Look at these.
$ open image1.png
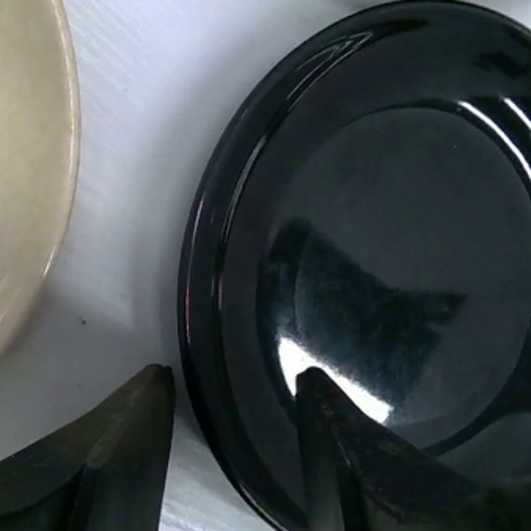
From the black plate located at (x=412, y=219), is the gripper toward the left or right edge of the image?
Left

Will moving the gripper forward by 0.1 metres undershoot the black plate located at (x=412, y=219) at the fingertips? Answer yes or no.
No

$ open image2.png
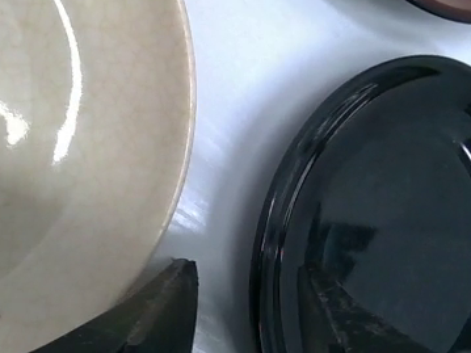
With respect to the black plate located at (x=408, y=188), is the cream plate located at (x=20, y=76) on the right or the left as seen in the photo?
Left

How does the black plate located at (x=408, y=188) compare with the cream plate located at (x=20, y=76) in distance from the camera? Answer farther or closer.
Farther

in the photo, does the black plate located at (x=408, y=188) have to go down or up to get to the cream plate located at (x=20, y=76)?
Up

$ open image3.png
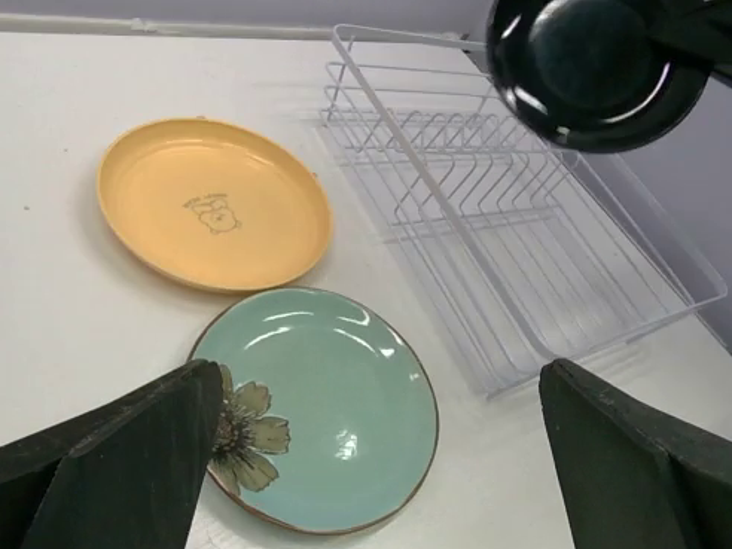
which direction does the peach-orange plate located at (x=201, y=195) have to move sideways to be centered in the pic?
Right

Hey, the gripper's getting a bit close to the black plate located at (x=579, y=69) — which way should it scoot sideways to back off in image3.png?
Left

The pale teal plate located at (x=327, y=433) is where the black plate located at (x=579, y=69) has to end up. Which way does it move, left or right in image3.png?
Left

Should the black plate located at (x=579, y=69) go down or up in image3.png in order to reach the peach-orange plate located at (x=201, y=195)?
Down

